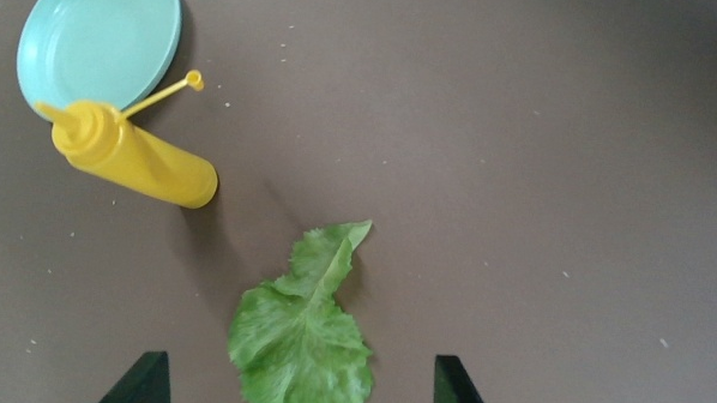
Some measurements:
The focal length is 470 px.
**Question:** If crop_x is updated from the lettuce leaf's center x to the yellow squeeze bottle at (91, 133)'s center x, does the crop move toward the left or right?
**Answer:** Left.

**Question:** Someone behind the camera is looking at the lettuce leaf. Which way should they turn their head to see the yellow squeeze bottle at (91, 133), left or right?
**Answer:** Left.

